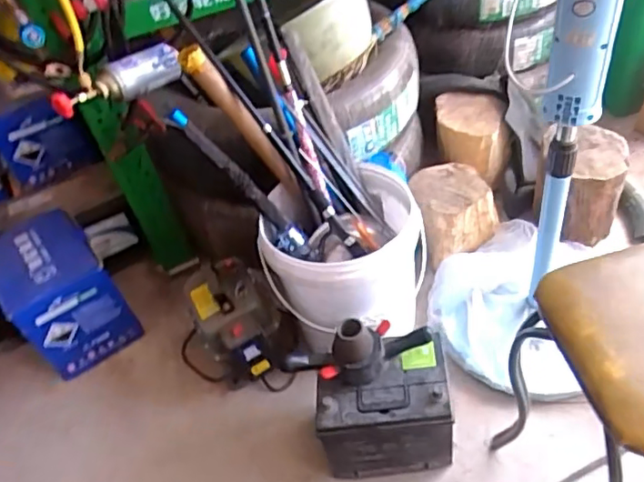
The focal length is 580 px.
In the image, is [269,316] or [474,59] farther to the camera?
[474,59]

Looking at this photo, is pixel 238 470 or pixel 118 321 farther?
pixel 118 321

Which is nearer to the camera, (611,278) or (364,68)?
(611,278)

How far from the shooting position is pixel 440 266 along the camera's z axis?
1322 mm

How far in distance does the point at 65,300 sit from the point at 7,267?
0.520ft

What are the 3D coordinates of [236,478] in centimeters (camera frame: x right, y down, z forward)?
(-15.1, 44.4, 113.1)

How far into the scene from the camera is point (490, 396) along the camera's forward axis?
112.0 centimetres

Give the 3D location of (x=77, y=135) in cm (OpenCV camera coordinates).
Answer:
(-55.6, -24.7, 146.3)

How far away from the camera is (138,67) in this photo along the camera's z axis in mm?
1071

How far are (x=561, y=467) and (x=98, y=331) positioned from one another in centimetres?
98.1

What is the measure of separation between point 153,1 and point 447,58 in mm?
784

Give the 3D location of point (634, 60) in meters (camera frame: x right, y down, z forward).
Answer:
(0.968, -0.561, 1.653)

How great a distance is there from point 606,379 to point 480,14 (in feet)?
3.818

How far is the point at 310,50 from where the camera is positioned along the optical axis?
3.931ft

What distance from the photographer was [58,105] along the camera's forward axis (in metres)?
1.013

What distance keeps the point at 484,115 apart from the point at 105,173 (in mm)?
947

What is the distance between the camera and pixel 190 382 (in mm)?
1295

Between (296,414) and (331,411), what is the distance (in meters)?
0.260

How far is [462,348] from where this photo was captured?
116.6 cm

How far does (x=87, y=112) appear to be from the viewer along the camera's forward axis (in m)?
1.231

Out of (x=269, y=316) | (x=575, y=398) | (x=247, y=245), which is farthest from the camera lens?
(x=247, y=245)

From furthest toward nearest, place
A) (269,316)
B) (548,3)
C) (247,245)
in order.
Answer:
(548,3) → (247,245) → (269,316)

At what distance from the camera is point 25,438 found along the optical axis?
1.274 metres
